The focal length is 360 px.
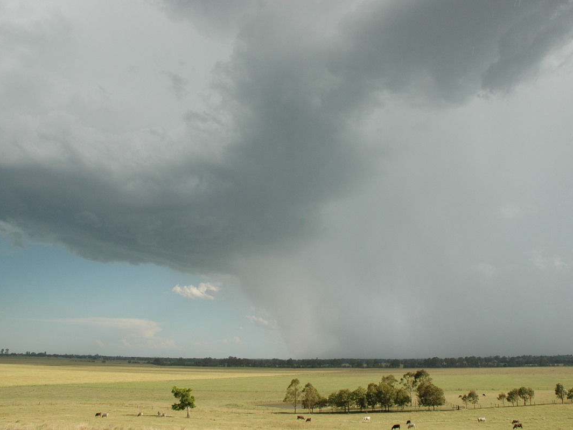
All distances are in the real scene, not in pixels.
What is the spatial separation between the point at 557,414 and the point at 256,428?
224 feet

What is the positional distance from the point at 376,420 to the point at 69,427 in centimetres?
5984

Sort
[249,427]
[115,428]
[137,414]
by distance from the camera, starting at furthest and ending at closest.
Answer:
[137,414] → [249,427] → [115,428]

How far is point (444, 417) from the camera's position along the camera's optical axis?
7977 cm

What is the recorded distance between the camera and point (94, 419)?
6071 cm

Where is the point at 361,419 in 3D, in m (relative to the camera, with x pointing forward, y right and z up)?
(78.37, 16.48, -45.23)

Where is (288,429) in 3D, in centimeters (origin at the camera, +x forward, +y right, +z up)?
(5811, 30, -3522)

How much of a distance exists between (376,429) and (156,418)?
4100cm

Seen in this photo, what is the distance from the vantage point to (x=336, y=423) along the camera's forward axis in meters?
70.3

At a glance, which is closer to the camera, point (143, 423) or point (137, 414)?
point (143, 423)

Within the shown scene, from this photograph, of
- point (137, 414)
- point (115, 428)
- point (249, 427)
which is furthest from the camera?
point (137, 414)

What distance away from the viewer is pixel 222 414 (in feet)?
260

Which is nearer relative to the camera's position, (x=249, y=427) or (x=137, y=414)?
(x=249, y=427)

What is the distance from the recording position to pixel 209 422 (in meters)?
64.3

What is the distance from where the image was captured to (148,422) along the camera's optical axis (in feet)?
203

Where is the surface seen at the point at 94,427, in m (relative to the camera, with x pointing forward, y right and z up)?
(49.87, -26.85, -29.95)

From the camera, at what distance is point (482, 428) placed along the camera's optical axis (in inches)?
2414

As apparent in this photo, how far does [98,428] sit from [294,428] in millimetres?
30008

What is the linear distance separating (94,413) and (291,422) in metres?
38.8

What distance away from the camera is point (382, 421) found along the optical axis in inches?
2970

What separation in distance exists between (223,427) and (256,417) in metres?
22.0

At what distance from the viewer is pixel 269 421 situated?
71.0 meters

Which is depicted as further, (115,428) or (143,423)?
(143,423)
